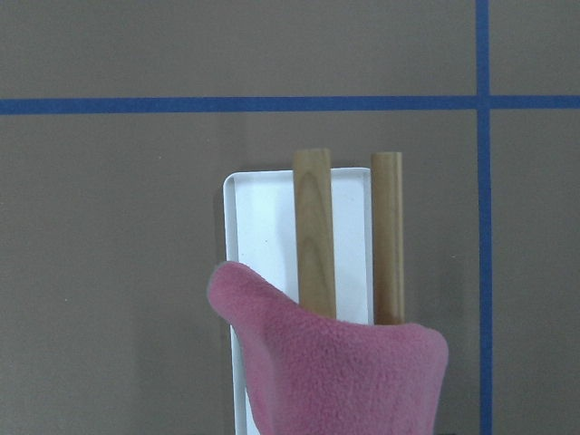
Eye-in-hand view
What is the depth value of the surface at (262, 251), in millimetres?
Somewhere near 293 millimetres.
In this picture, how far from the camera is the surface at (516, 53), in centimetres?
The depth is 31.3 centimetres.
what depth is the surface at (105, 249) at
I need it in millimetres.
The surface at (105, 249) sits about 281 millimetres away.
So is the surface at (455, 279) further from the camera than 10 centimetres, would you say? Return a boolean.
True
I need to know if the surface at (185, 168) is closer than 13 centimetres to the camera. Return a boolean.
False
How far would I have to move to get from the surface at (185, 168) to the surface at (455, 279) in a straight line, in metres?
Around 0.212 metres.
